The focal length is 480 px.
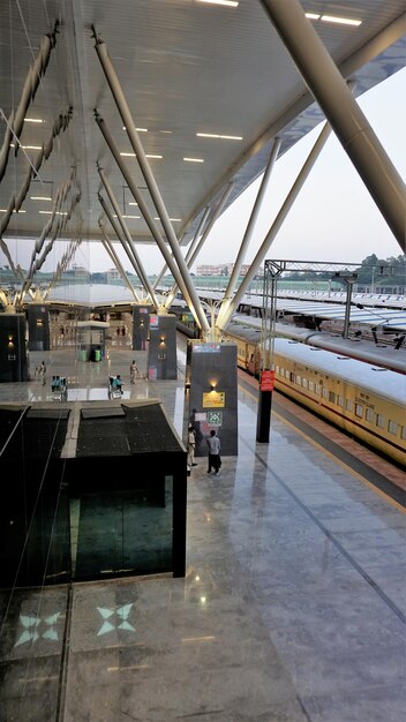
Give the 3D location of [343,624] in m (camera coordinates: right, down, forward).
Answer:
(2.35, 4.42, 8.04)

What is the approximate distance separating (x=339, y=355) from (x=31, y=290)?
19.2 m

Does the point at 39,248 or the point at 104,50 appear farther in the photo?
the point at 104,50

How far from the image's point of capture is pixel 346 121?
4086mm

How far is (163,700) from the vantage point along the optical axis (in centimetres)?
634

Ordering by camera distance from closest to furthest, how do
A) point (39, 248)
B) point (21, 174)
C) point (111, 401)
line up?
point (21, 174) → point (39, 248) → point (111, 401)

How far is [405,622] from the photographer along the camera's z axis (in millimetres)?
8078

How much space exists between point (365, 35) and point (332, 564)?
11.2 m

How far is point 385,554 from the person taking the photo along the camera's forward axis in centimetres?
1022

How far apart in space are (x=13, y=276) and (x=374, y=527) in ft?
35.6

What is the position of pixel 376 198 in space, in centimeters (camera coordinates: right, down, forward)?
(142, -133, 394)

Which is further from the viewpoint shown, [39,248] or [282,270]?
[282,270]

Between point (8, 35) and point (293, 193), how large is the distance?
45.6 feet

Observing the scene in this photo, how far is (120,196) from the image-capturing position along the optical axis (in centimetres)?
3269

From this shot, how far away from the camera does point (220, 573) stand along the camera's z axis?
30.9ft

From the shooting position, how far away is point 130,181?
17578 mm

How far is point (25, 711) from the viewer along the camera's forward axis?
11.3 feet

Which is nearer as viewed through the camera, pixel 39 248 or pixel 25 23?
pixel 25 23

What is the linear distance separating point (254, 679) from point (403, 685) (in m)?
2.09

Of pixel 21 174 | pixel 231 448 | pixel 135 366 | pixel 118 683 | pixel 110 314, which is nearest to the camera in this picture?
pixel 21 174

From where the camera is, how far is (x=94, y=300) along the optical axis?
2709 inches

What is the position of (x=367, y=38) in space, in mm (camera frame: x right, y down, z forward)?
(3572, -7006, 10422)

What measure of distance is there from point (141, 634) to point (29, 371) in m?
5.53
